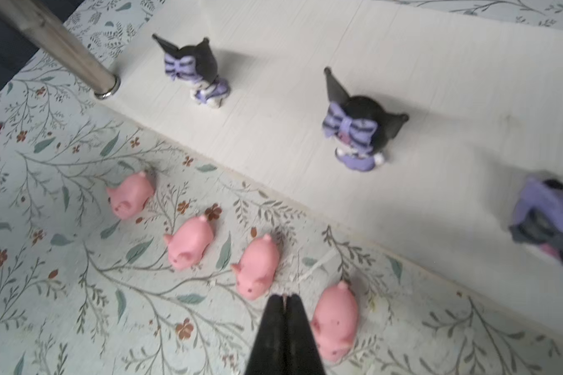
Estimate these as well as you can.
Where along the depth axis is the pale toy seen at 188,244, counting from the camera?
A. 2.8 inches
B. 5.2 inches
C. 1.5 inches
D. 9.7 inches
D. 9.7 inches
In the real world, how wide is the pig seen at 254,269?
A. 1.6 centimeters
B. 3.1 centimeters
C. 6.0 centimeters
B. 3.1 centimeters
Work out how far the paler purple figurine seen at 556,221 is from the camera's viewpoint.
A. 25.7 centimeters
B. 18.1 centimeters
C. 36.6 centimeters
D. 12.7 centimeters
D. 12.7 centimeters
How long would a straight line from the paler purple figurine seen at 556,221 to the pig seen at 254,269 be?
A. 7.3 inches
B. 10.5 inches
A. 7.3 inches
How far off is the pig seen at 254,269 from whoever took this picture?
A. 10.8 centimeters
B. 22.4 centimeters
B. 22.4 centimeters
